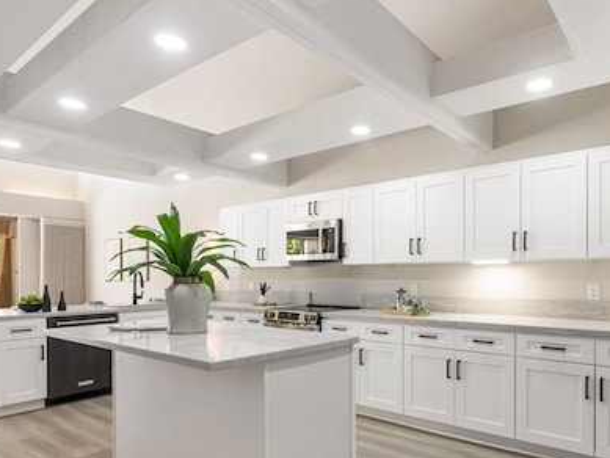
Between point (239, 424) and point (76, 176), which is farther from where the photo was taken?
point (76, 176)

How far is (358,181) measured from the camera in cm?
504

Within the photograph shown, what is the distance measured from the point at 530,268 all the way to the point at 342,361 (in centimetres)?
208

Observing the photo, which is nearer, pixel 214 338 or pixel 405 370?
pixel 214 338

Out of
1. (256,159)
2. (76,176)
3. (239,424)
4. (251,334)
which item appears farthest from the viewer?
(76,176)

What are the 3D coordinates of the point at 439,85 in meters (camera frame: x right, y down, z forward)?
(0.91, -0.94, 2.94)

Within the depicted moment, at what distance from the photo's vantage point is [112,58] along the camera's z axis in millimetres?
2814

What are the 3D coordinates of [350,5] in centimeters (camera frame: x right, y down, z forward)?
(26, -115, 243)

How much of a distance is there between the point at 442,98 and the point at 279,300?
365 centimetres

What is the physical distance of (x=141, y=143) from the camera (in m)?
4.40

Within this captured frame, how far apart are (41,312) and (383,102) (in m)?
4.02

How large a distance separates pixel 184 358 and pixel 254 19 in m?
1.53

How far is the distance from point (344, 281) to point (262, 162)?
1.59 meters

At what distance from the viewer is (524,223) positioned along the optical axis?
130 inches

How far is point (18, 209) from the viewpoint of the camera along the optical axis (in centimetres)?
931

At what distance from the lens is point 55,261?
9.49 m

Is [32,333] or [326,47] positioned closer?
[326,47]

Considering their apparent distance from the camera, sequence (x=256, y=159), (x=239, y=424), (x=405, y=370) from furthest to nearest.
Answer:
(x=256, y=159) > (x=405, y=370) > (x=239, y=424)

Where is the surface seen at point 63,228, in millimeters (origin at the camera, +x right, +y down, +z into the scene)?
(-4577, 51, 9698)

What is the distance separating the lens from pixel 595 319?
3.11 metres

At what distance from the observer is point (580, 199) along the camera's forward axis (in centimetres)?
301

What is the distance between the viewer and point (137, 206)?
332 inches

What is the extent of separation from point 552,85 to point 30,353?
5174 millimetres
